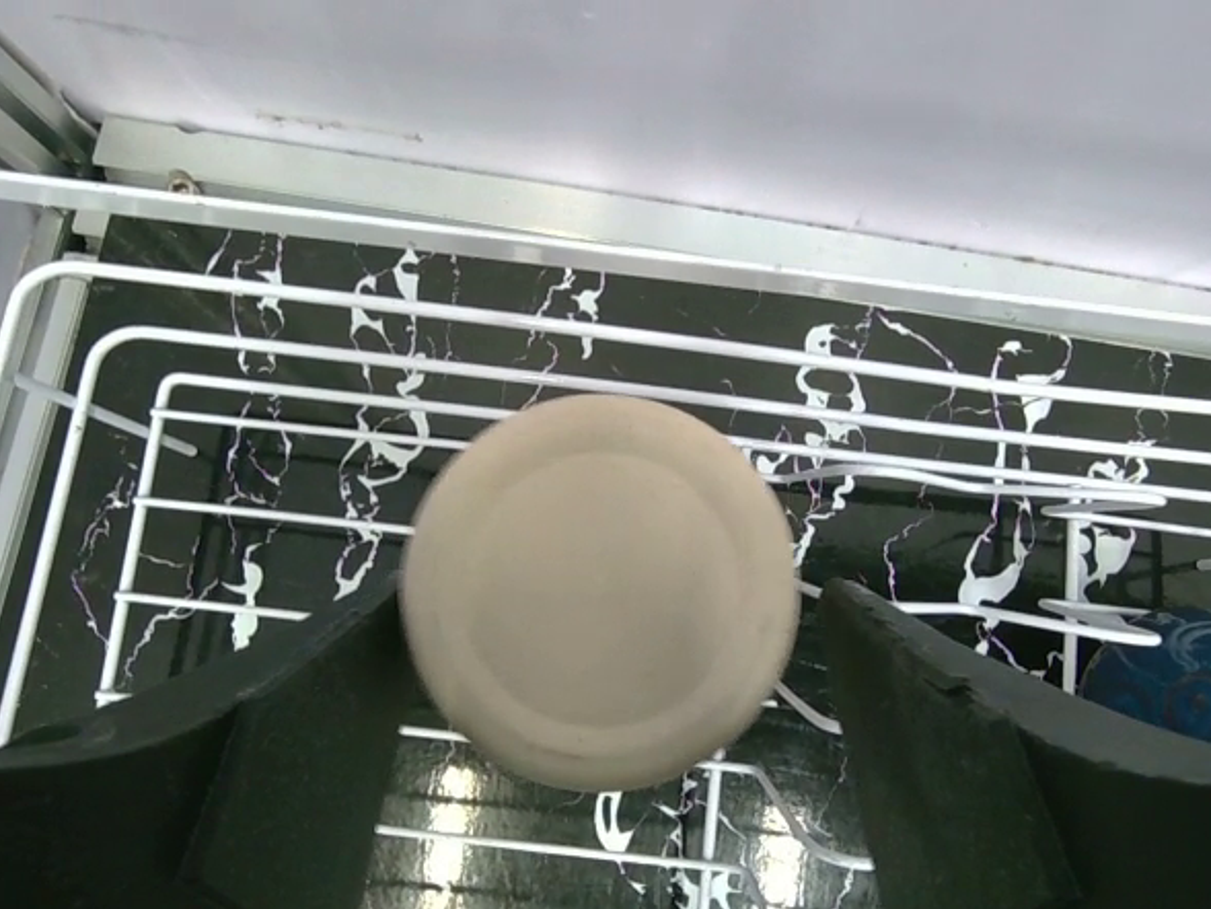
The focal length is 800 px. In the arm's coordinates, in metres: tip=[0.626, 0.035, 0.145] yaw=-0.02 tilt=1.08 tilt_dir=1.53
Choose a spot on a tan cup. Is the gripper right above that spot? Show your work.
Tan cup: pixel (599, 593)
Going straight down, the gripper lands at: (621, 605)
Error right in the image ≈ -0.004 m
Error up in the image ≈ -0.001 m
Image right, in the arm's axes = (cos(yaw), sin(yaw)) = (cos(-0.02), sin(-0.02)) = (1.000, -0.020)
Image up, in the arm's axes = (-sin(yaw), cos(yaw)) = (0.020, 1.000)
Move = error right × image right + error up × image up = -0.004 × (1.000, -0.020) + (-0.001) × (0.020, 1.000) = (-0.004, -0.001) m
New position = tip + move = (0.626, 0.035) + (-0.004, -0.001) = (0.622, 0.034) m
Length of the move = √((-0.004)² + (-0.001)²) = 0.004 m
Lined up (within 0.02 m)? 0.004 < 0.02, so yes
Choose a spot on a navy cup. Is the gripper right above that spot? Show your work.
Navy cup: pixel (1205, 679)
Going straight down, the gripper lands at: (621, 605)
Error right in the image ≈ 0.153 m
Error up in the image ≈ -0.013 m
Image right, in the arm's axes = (cos(yaw), sin(yaw)) = (cos(-0.02), sin(-0.02)) = (1.000, -0.020)
Image up, in the arm's axes = (-sin(yaw), cos(yaw)) = (0.020, 1.000)
Move = error right × image right + error up × image up = 0.153 × (1.000, -0.020) + (-0.013) × (0.020, 1.000) = (0.153, -0.016) m
New position = tip + move = (0.626, 0.035) + (0.153, -0.016) = (0.779, 0.019) m
Length of the move = √(0.153² + (-0.016)²) = 0.154 m
Lined up (within 0.02 m)? 0.154 ≥ 0.02, so no
